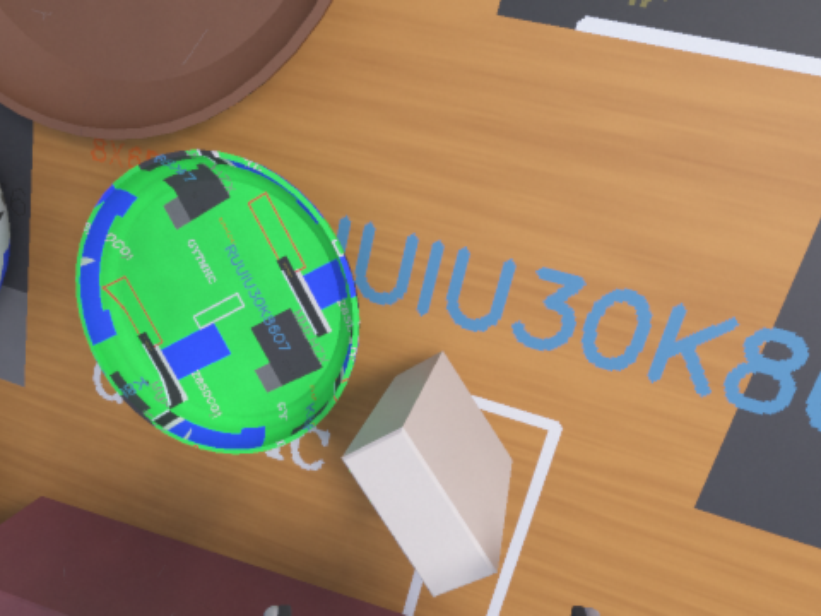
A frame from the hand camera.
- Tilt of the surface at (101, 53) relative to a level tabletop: 0°
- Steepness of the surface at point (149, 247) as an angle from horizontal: 0°
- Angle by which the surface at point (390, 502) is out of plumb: 90°
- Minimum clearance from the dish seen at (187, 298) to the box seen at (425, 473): 0.013 m
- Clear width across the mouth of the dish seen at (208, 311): 0.101 m
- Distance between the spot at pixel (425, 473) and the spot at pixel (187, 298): 0.115 m
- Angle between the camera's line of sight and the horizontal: 71°
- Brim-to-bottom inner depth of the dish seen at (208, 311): 0.012 m
